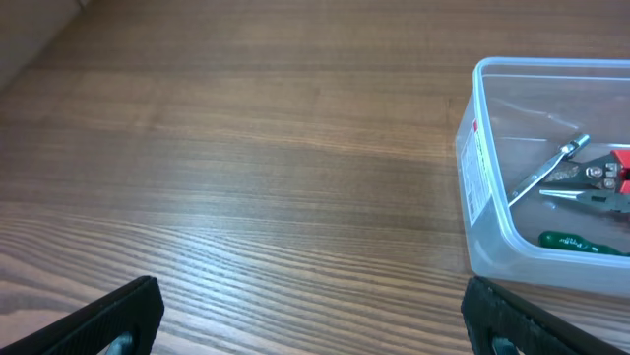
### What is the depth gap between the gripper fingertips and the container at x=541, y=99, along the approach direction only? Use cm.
Around 24.0 centimetres

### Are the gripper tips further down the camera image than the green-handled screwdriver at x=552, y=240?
Yes

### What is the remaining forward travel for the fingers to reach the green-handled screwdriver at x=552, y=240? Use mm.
Around 165 millimetres

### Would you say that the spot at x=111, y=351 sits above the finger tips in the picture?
No

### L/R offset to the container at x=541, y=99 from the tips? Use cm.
22.0 centimetres right

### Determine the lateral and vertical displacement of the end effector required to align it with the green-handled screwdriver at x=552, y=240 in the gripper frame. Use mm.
217 millimetres right; 105 millimetres down

